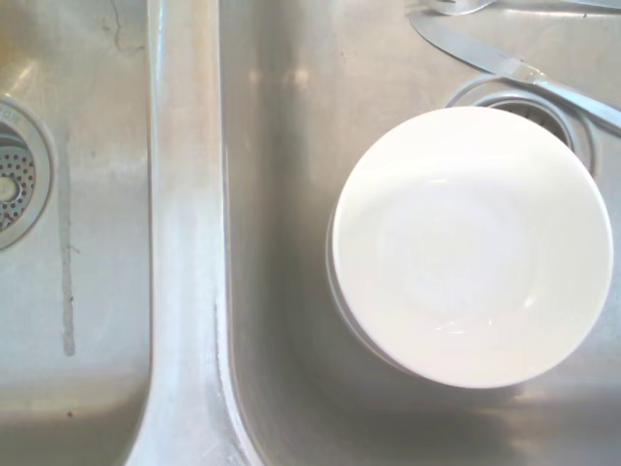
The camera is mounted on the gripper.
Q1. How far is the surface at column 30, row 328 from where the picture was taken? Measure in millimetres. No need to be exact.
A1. It's roughly 427 mm from the lens.

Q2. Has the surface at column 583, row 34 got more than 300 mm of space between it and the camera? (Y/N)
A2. Y

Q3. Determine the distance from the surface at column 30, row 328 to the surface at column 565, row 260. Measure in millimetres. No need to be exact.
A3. The distance is about 365 mm.

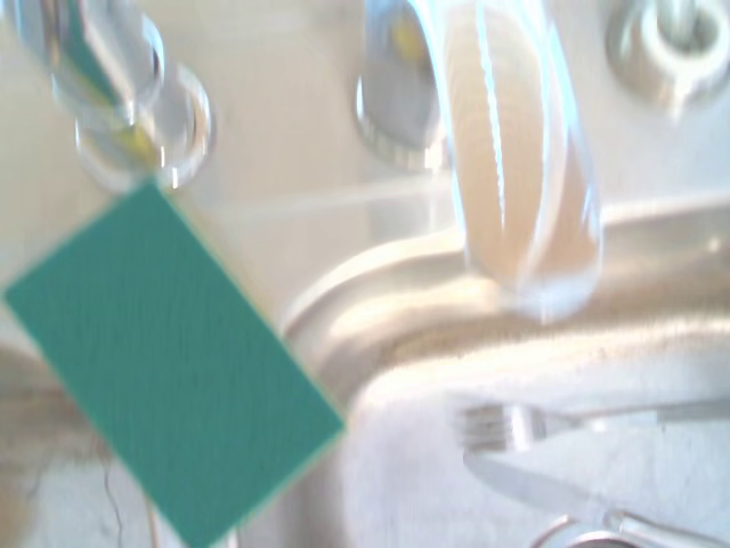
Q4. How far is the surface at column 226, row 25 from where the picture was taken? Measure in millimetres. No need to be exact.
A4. It's roughly 300 mm from the lens.

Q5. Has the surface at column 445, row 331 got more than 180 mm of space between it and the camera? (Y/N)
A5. Y

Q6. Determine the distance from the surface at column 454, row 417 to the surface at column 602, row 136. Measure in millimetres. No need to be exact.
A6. The distance is about 201 mm.

